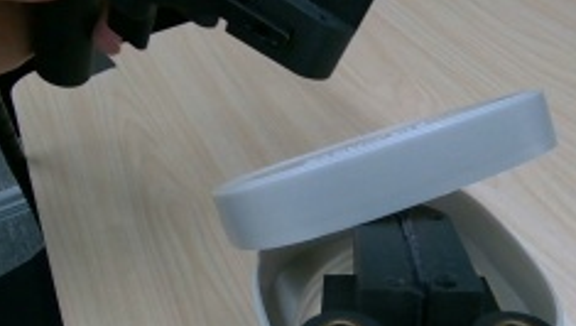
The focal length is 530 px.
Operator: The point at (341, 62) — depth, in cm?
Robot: Around 41.2 centimetres.
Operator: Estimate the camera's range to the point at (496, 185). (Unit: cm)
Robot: About 29.6 centimetres from the camera.
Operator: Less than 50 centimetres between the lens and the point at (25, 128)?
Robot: yes
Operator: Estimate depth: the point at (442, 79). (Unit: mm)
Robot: That's 379 millimetres.
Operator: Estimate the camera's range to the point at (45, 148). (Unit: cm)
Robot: Roughly 38.1 centimetres.
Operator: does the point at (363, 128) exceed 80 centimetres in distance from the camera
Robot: no
